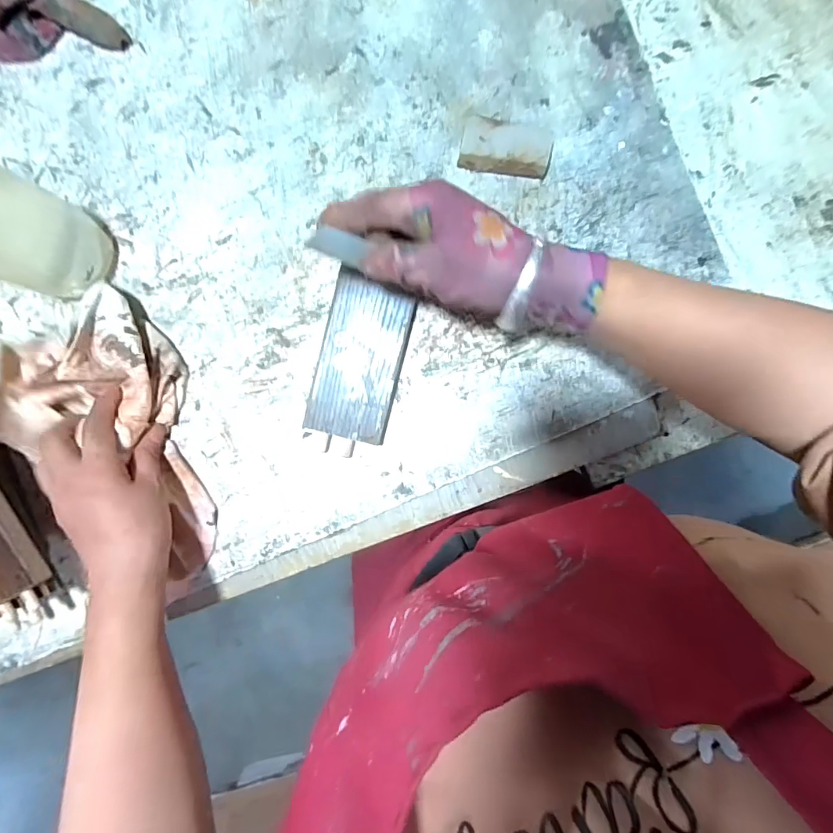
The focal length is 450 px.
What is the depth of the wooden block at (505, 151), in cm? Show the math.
Edges: (460, 141), (551, 157)
True size ≈ 7.2 cm
Apparent size = √((551 − 460)² + (157 − 141)²) = 92 px
Distance = focal length × true size ÷ apparent size = 450 × 7.2 ÷ 92 = 35.2 cm
